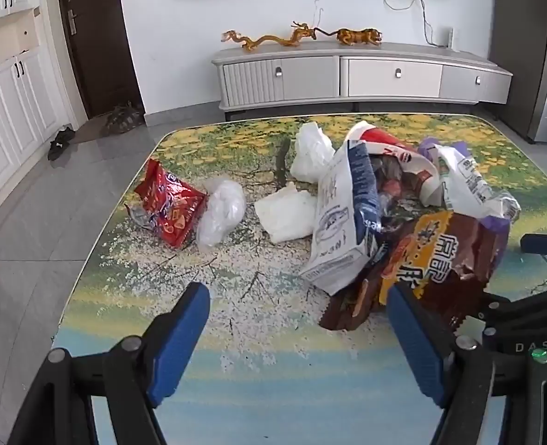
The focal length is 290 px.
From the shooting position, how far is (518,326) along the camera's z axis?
10.5cm

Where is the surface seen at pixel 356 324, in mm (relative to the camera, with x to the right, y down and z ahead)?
(54, 68, 174)

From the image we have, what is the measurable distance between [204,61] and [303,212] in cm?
158.3

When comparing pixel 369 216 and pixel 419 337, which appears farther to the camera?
pixel 369 216

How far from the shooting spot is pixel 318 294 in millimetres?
203

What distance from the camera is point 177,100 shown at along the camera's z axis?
162.7 cm

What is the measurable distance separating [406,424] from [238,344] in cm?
12.1

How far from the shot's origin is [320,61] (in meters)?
1.22

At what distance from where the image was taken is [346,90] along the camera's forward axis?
1328 mm

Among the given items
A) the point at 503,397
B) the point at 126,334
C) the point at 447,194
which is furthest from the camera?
the point at 447,194

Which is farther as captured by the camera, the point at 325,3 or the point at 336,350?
the point at 325,3

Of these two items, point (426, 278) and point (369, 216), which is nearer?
point (426, 278)

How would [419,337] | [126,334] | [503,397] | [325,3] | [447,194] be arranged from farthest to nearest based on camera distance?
[325,3], [447,194], [126,334], [503,397], [419,337]

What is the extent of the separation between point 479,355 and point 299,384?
0.12 metres

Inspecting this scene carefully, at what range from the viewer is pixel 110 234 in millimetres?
277

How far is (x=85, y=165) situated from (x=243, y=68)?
114.6 centimetres

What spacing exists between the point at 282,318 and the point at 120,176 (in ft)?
4.61

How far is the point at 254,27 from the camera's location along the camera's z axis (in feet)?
4.32

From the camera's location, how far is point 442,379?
0.188ft

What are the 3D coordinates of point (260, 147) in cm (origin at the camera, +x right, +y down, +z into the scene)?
(-1.9, -10.0, 37.6)

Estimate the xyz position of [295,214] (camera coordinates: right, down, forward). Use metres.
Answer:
(0.020, -0.007, 0.250)

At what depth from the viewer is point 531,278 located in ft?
0.55

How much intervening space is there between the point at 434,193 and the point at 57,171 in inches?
82.88
